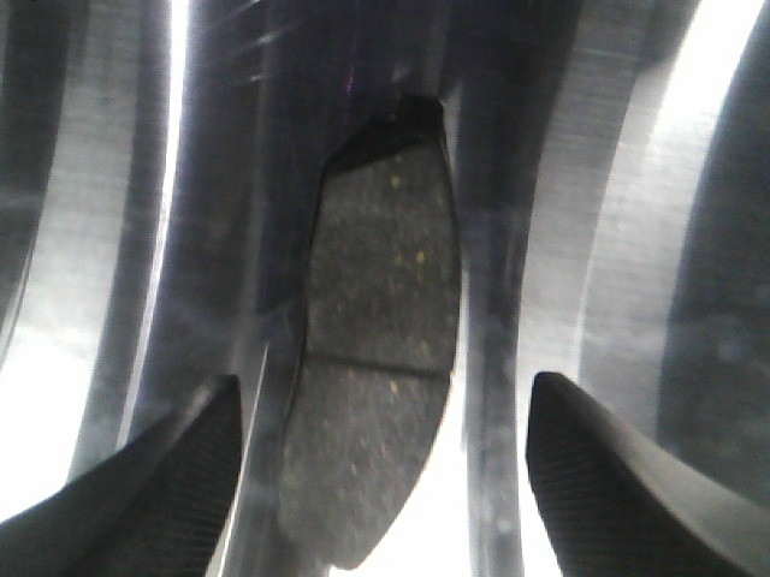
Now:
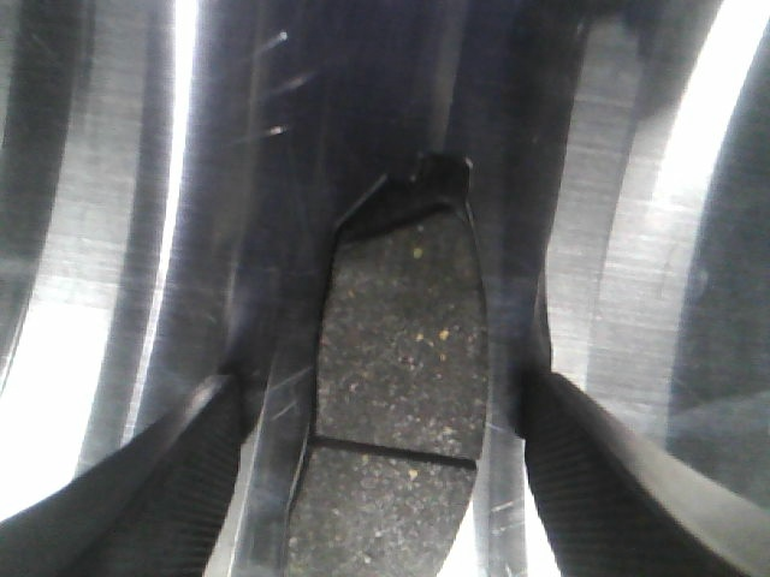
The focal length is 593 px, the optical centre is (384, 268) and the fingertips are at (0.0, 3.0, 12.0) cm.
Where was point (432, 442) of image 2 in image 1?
[411, 358]
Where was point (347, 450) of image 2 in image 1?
[334, 366]
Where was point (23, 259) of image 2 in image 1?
[36, 193]
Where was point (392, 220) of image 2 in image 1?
[373, 153]
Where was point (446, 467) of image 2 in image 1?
[424, 381]
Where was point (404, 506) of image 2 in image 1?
[387, 418]
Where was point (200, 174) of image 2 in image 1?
[199, 113]
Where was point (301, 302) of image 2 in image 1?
[294, 232]
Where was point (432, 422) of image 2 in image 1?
[410, 339]
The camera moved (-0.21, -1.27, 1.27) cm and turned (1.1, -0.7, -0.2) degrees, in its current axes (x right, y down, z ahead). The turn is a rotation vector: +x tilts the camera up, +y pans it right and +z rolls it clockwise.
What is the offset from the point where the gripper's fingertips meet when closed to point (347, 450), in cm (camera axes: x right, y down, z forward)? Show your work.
In image 1: (334, 366)
Lens distortion: small
Without the rotation = (334, 366) rotated by (-1.1, 0.7, 0.2) degrees = (341, 377)
Disparity in y = 377 - 450 = -73 px
Pixels from centre = 377 - 268 = 109 px
Depth = (focal length * move down - pixels from centre * move ahead) / disparity = (593 * (-1.27) - 109 * 1.27) / (-73) = (-753.11 - 138.43) / (-73) = -891.54 / (-73) = 12.2 cm
Right of the camera = (x - centre x) * depth / focal length = (347 - 384) * 12.2 / 593 = -0.8 cm
Down from the camera = (y - centre y) * depth / focal length = (450 - 268) * 12.2 / 593 = 3.7 cm
From the fingertips = (right, down, depth) - fingertips = (-0.8, 3.7, 12.2) - (0.0, 3.0, 12.0) = (-0.8, 0.7, 0.2) cm
Between the fingers? yes
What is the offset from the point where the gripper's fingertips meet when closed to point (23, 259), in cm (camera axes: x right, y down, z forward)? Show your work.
In image 1: (36, 193)
Lens distortion: small
Without the rotation = (36, 193) rotated by (-1.1, 0.7, 0.2) degrees = (47, 204)
Disparity in y = 204 - 259 = -55 px
Pixels from centre = 204 - 268 = -64 px
Depth = (focal length * move down - pixels from centre * move ahead) / disparity = (593 * (-1.27) - (-64) * 1.27) / (-55) = (-753.11 - (-81.28)) / (-55) = -671.83 / (-55) = 12.2 cm
Right of the camera = (x - centre x) * depth / focal length = (23 - 384) * 12.2 / 593 = -7.4 cm
Down from the camera = (y - centre y) * depth / focal length = (259 - 268) * 12.2 / 593 = -0.2 cm
From the fingertips = (right, down, depth) - fingertips = (-7.4, -0.2, 12.2) - (0.0, 3.0, 12.0) = (-7.4, -3.2, 0.2) cm
Between the fingers? no
